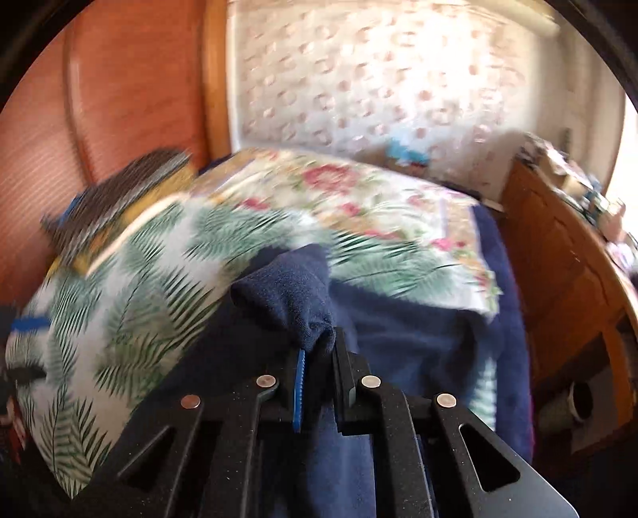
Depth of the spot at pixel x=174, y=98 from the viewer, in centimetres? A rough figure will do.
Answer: I'd say 80 cm.
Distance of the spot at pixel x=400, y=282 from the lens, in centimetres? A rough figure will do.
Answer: About 28 cm from the camera.
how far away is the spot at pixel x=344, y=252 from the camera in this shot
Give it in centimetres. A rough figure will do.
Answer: Maybe 32 cm.
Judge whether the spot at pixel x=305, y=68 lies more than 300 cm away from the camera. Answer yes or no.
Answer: No
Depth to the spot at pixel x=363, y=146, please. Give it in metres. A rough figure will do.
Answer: 1.75 m, roughly.
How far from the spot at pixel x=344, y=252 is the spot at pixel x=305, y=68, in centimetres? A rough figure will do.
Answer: That's roughly 190 cm.
